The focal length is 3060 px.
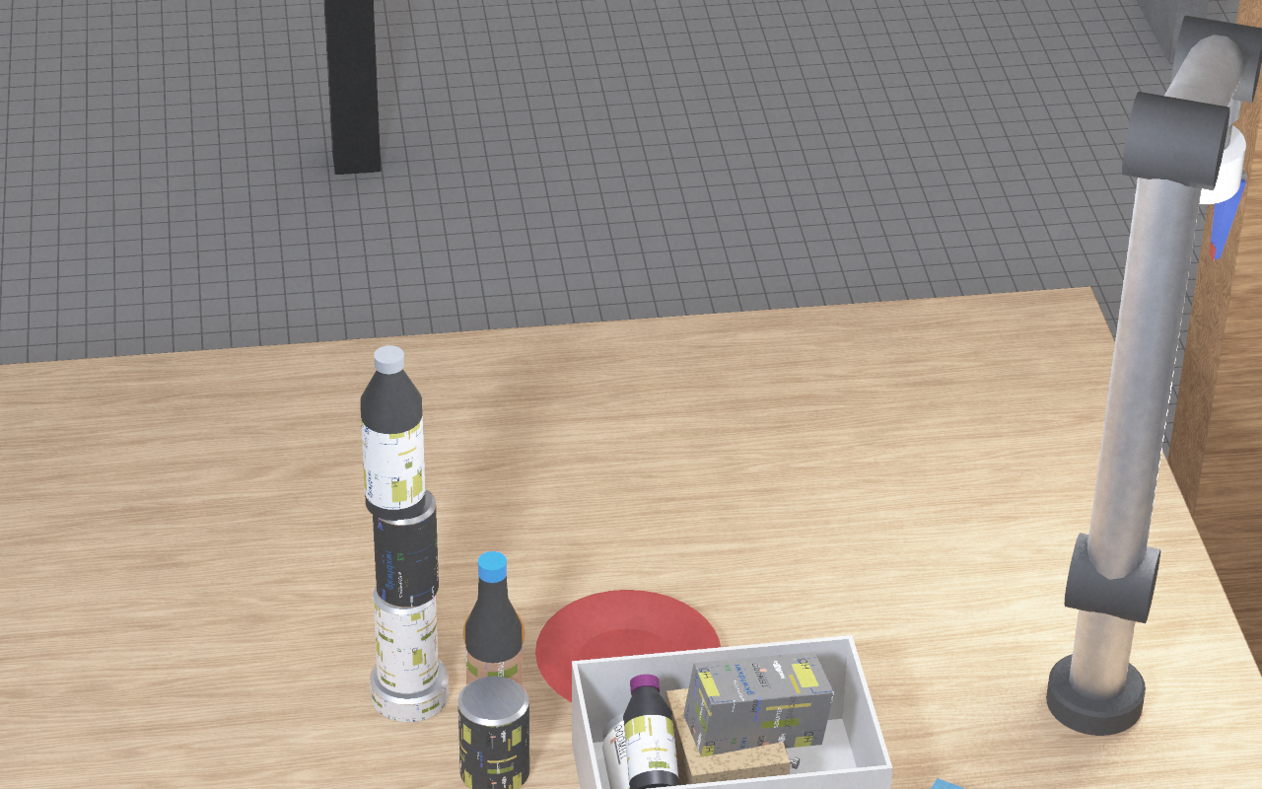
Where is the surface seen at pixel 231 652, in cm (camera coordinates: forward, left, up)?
(339.0, 44.3, -28.6)

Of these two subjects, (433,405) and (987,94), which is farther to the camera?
(987,94)

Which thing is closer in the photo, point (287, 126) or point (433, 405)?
point (433, 405)

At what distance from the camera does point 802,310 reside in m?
3.910

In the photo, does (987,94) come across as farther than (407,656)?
Yes

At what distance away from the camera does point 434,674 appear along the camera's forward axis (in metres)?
3.292

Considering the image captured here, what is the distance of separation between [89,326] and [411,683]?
2044mm

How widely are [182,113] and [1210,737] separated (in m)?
2.927

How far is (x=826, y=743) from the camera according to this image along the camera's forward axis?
10.779ft

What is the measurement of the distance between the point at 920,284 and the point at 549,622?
2.025 meters

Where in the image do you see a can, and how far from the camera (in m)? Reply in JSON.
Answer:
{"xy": [494, 734], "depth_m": 3.160}

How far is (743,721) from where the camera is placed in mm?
3121

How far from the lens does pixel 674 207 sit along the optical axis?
17.918 feet

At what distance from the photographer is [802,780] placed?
10.117 ft

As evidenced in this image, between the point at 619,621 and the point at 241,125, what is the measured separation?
2453mm

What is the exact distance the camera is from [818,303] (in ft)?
17.188

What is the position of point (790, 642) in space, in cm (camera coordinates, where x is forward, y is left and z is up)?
(323.8, -16.8, -26.2)

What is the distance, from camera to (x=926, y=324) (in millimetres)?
3889
